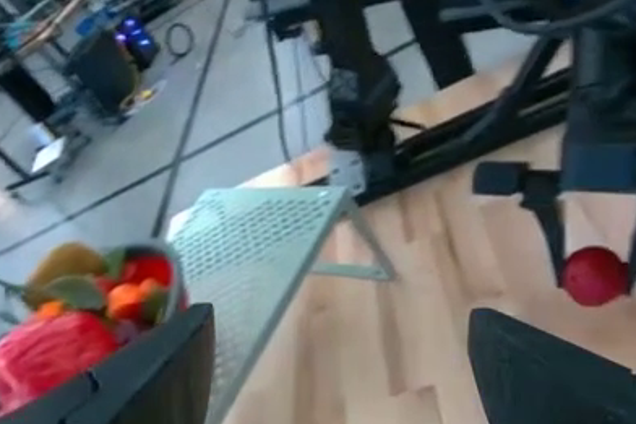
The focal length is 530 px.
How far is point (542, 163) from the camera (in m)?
0.578
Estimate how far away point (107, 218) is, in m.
3.268
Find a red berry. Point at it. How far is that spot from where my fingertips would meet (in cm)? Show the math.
Where the fingertips would meet: at (343, 327), depth ≈ 11.0 cm
Red berry: at (594, 268), depth ≈ 40.5 cm
Forward = object depth - fingertip depth = 40.5 - 11.0 = 29.5 cm
Right of the fingertips ≈ 22.2 cm
Down from the fingertips ≈ 0.7 cm
Total distance = √(forward² + right² + down²) = √(29.5² + 22.2² + 0.7²) = 36.9 cm
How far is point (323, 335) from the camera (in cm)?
57.8
